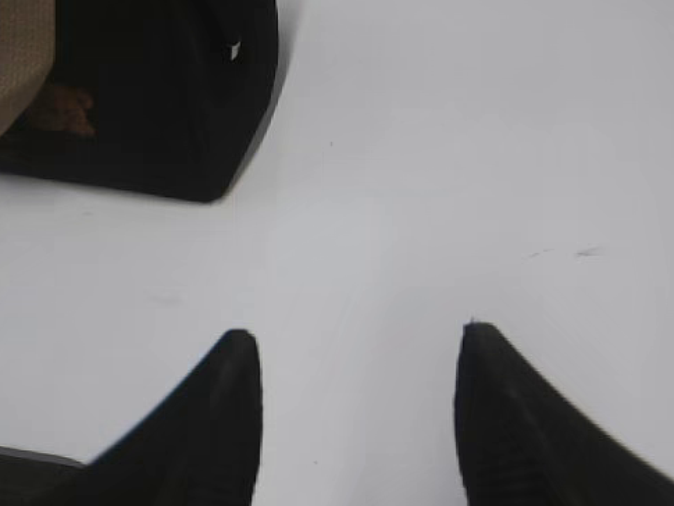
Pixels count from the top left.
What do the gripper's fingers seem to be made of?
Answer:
Plastic or rubber
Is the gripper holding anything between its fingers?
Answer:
No, there is nothing between the gripper's fingers.
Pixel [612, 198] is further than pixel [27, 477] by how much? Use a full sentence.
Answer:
The offset in depth of pixel [612, 198] relative to pixel [27, 477] is 7.1 centimetres.
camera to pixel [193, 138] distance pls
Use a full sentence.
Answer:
The distance between the camera and pixel [193, 138] comes out to 38.3 centimetres.
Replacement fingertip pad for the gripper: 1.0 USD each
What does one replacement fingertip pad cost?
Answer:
1.0 USD
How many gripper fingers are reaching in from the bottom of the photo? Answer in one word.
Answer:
Two
